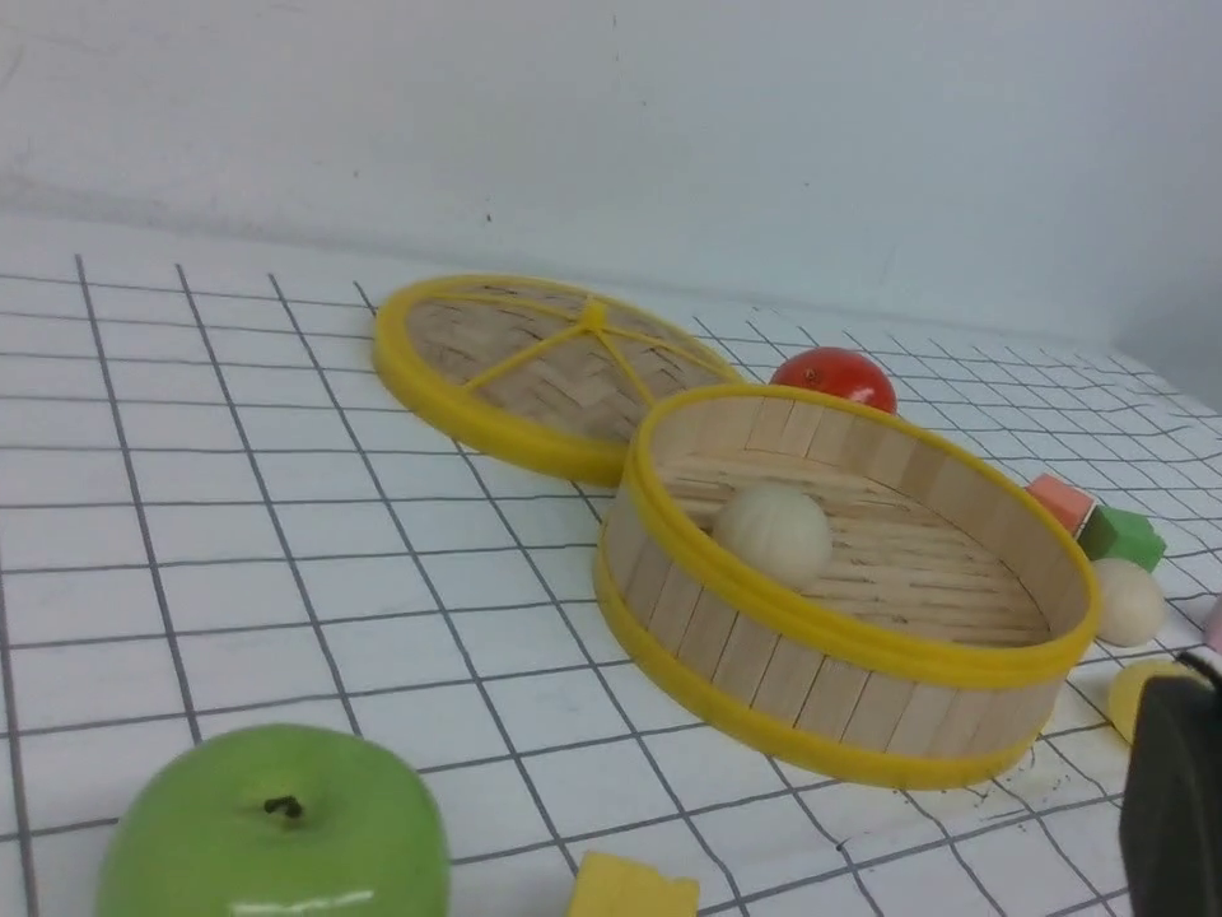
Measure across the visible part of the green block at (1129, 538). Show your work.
Actual size ≈ 4.5 cm
Endpoints: (1083, 529), (1164, 546)
Size in the image = sqrt((1164 - 1083)^2 + (546 - 529)^2) = 83 px
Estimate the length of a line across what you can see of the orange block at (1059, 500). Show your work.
Actual size ≈ 3.9 cm
Endpoints: (1032, 482), (1086, 518)
Size in the image = sqrt((1086 - 1032)^2 + (518 - 482)^2) = 65 px
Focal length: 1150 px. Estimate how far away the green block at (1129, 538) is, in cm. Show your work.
Distance from the camera = focal length * actual size / size in the image = 1150 * 4.5 / 83 = 62.3 cm
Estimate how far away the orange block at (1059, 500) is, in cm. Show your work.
Distance from the camera = focal length * actual size / size in the image = 1150 * 3.9 / 65 = 69.0 cm
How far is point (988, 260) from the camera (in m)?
1.01
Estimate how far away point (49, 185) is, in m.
0.62
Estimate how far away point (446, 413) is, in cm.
56.2
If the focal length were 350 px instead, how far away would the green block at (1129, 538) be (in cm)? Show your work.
Distance from the camera = focal length * actual size / size in the image = 350 * 4.5 / 83 = 19.0 cm
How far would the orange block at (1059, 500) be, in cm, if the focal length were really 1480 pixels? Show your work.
Distance from the camera = focal length * actual size / size in the image = 1480 * 3.9 / 65 = 88.8 cm
